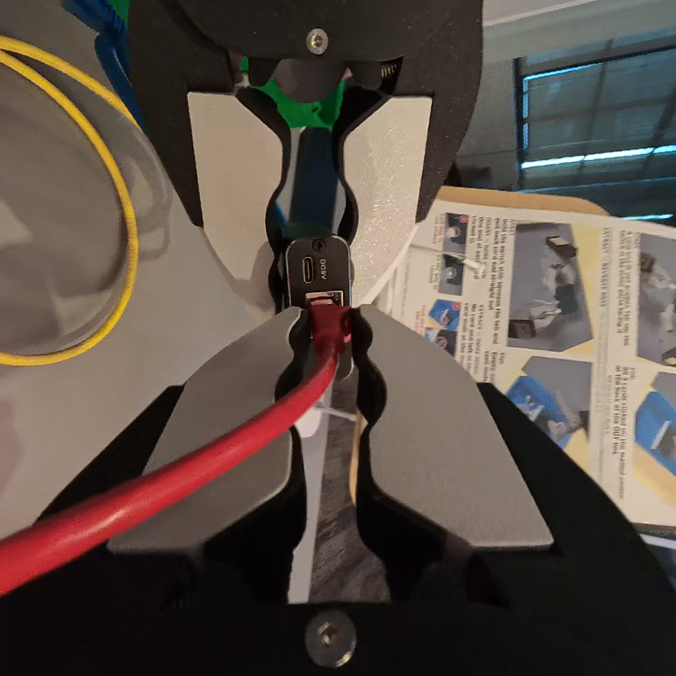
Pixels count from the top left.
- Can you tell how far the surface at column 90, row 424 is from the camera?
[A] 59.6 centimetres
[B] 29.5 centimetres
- [B]
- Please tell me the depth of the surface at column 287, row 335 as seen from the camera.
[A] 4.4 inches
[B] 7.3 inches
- [A]
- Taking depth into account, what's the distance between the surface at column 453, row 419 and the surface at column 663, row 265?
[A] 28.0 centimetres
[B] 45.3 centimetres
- [B]
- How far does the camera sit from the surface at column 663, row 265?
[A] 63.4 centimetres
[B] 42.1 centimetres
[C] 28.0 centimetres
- [B]
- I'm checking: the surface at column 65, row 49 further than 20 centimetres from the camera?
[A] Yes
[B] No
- [A]
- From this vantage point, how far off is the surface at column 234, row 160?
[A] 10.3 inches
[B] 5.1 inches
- [B]
